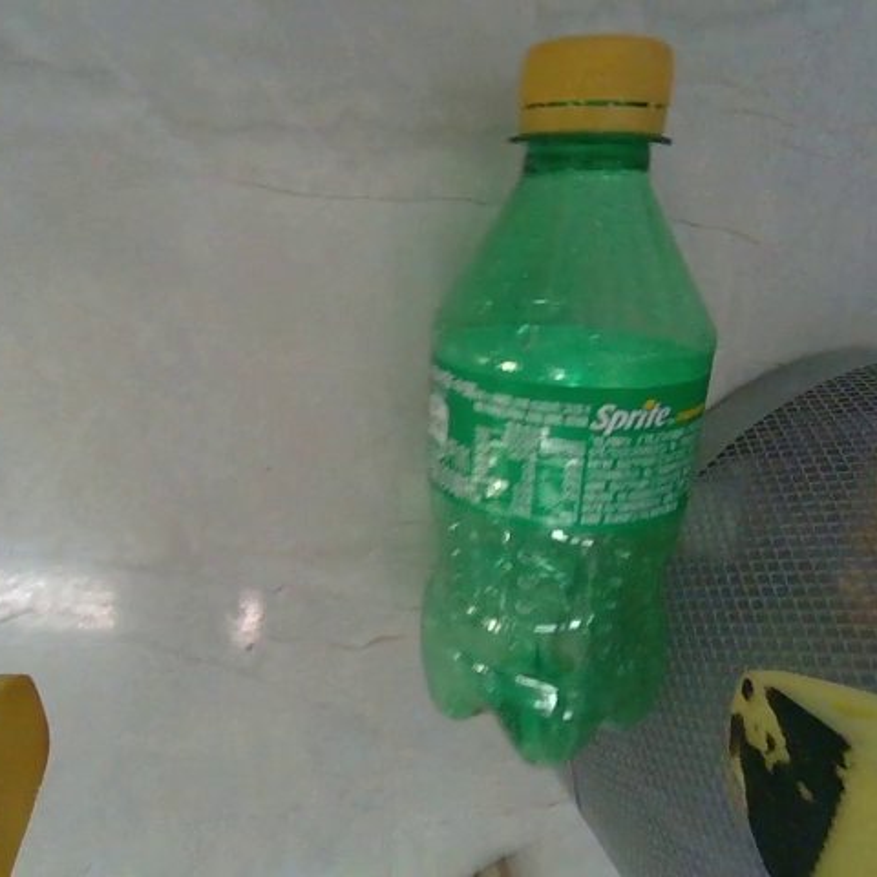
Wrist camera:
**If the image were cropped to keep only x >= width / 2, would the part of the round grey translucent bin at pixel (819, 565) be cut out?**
no

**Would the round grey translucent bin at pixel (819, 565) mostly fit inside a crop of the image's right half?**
yes

